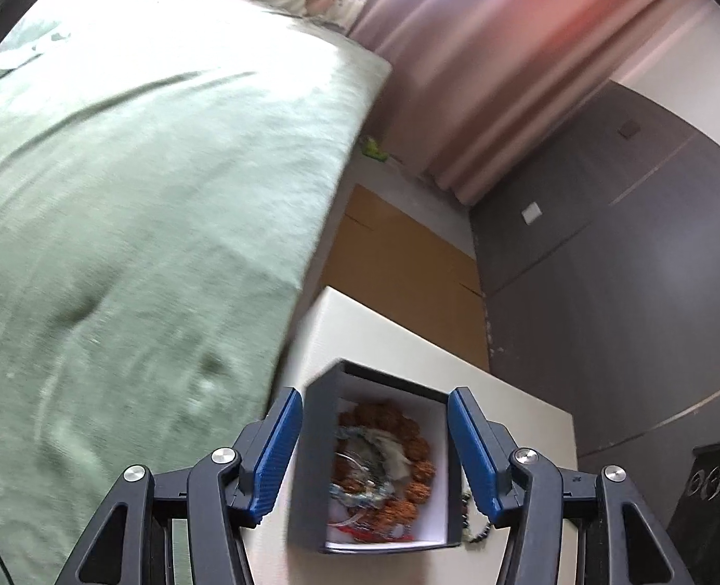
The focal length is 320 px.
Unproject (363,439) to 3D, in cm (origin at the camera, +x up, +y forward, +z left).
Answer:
(-10.3, 21.1, -0.2)

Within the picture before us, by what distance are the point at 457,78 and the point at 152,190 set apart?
1366mm

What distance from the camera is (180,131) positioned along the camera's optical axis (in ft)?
0.993

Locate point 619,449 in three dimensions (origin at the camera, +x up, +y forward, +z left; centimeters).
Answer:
(-36.9, 51.1, -62.4)

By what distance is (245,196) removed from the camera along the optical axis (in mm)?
305

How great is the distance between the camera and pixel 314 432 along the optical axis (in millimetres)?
179

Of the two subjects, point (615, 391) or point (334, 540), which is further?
point (615, 391)

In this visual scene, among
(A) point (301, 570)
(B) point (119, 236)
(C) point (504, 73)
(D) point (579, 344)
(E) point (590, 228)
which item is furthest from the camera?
(C) point (504, 73)

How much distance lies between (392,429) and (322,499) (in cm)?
9.1

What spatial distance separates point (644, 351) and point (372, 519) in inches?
32.30

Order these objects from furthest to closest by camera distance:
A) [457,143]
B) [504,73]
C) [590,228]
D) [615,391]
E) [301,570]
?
1. [457,143]
2. [504,73]
3. [590,228]
4. [615,391]
5. [301,570]

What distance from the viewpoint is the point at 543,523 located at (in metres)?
0.046

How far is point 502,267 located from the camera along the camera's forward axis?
126.8 cm

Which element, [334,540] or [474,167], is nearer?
[334,540]

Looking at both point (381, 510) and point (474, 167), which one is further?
point (474, 167)

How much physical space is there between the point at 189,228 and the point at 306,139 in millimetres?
258

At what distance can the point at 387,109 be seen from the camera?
1327 millimetres

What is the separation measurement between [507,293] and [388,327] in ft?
3.370

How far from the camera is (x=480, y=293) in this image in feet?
4.320

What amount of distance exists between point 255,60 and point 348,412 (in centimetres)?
68.8

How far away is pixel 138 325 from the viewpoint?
0.183m

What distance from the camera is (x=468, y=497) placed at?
9.46 inches

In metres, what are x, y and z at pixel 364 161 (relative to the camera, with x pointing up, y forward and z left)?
(0.613, 1.414, -0.015)
